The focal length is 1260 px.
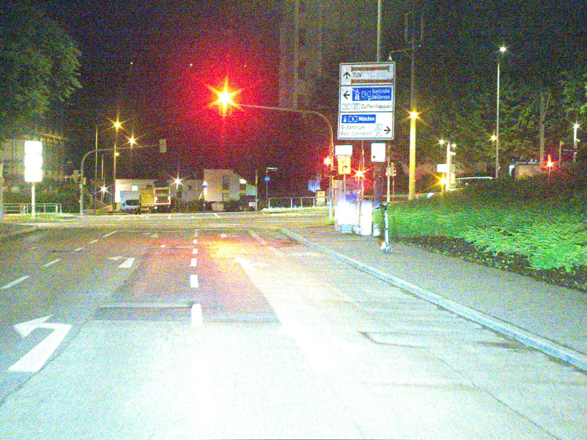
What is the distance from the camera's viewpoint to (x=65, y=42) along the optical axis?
135 feet

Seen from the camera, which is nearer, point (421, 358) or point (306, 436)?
point (306, 436)

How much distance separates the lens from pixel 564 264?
2225cm

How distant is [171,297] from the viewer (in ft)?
59.2

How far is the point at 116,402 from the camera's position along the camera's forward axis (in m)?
9.04

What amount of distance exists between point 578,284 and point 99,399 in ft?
41.7

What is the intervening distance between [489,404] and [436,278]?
1266 centimetres

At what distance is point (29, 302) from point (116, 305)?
1.22 m

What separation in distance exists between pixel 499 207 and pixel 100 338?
19.9 metres

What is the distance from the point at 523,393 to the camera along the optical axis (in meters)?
10.1

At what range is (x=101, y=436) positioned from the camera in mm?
7858

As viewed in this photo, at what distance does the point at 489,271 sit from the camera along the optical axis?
2360 cm

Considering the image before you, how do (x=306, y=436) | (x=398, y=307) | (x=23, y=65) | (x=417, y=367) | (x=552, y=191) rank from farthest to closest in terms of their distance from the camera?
1. (x=23, y=65)
2. (x=552, y=191)
3. (x=398, y=307)
4. (x=417, y=367)
5. (x=306, y=436)

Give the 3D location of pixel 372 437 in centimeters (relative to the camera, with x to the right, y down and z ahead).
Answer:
(50, 137, 794)

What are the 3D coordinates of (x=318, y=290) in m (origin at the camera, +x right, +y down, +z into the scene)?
(0.39, 1.10, 19.62)

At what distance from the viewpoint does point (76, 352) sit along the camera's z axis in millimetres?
11797

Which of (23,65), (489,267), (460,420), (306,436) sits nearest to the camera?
(306,436)

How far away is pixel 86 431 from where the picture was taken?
799cm

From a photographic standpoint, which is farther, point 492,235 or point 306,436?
point 492,235

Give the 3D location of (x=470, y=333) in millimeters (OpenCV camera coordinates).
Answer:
(2043, 1301, 14503)

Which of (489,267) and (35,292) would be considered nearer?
(35,292)

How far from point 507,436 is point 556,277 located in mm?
13827

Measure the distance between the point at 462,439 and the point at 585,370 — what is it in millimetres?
4178
